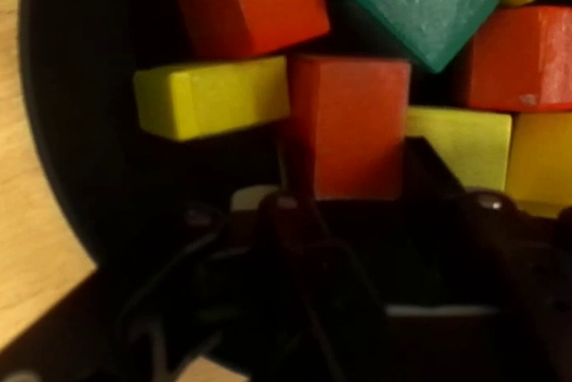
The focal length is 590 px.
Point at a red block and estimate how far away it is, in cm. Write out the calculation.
Position in the image: (356, 128)
Endpoints: (343, 199), (349, 56)
Size in the image = √((349 - 343)² + (199 - 56)²) = 143 px
True size ≈ 3.7 cm
Distance from the camera = focal length · true size / size in the image = 590 · 3.7 / 143 = 15.3 cm
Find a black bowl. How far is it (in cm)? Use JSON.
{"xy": [81, 36], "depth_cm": 15.0}
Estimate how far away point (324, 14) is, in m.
0.151
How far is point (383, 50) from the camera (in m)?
0.170
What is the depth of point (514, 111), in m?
0.169
